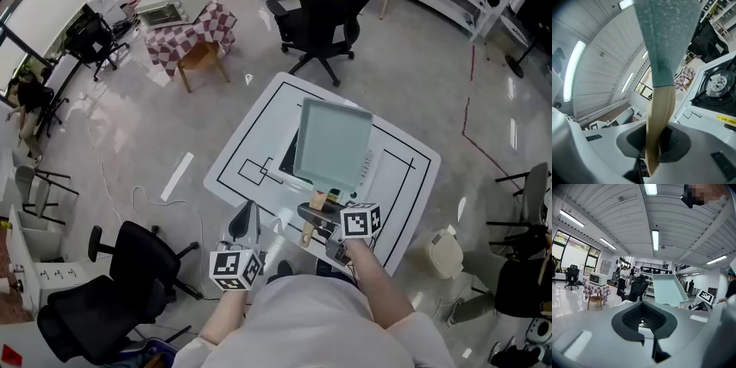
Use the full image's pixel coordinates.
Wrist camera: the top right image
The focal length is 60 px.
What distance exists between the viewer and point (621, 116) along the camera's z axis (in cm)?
18.6

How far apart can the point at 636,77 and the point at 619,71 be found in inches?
77.03

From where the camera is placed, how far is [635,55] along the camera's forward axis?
257.4 centimetres

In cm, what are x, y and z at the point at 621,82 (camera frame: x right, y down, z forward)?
(-117.6, -49.0, 286.5)

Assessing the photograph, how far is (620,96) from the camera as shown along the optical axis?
411.7cm

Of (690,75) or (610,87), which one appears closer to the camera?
(690,75)

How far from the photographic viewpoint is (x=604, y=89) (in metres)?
2.363

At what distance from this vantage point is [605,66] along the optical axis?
1.772 meters

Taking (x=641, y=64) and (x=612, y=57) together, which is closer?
(x=612, y=57)

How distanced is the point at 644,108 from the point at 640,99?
2.657 ft

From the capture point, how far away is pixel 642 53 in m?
3.096

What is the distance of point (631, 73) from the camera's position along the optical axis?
290.5 cm

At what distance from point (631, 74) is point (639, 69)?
1579 mm

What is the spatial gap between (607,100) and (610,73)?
5.195 ft

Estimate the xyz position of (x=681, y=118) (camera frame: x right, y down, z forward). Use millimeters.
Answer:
(265, 198, 330)

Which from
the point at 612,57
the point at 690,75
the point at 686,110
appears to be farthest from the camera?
the point at 612,57

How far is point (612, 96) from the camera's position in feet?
9.666
